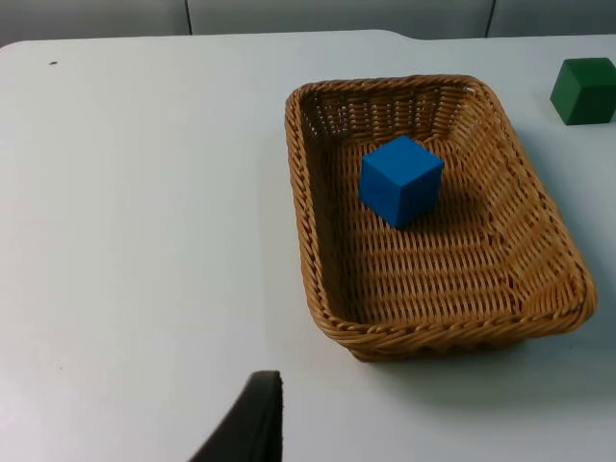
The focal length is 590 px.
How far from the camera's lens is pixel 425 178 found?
0.49m

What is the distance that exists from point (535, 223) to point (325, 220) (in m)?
0.17

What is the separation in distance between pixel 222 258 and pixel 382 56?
1.184 feet

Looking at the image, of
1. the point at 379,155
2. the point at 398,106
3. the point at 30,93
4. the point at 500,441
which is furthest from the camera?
the point at 30,93

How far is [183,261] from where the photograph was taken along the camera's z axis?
1.675 ft

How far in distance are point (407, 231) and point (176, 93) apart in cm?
32.3

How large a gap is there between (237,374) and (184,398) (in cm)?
4.1

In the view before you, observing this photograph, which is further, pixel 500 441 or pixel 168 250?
pixel 168 250

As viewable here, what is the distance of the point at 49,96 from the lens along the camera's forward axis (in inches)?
26.28

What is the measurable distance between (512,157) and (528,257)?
0.09m

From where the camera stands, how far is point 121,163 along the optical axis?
1.951ft

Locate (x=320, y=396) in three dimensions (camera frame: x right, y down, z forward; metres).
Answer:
(0.007, 0.112, 0.428)

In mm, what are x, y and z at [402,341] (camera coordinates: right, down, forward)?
(59, 65, 383)

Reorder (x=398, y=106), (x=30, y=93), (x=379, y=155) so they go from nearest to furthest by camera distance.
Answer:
1. (x=379, y=155)
2. (x=398, y=106)
3. (x=30, y=93)

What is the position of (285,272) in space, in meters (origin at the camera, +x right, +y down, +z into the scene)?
(-0.022, 0.027, 0.502)

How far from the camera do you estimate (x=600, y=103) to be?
2.023ft

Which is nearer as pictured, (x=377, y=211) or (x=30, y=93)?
(x=377, y=211)

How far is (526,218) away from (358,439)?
0.22 m

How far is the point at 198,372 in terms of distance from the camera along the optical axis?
44.0cm

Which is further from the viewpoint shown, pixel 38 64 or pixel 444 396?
pixel 38 64

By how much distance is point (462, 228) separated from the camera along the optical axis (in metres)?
0.52

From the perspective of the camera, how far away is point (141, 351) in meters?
0.45

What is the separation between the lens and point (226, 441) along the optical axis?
83 mm
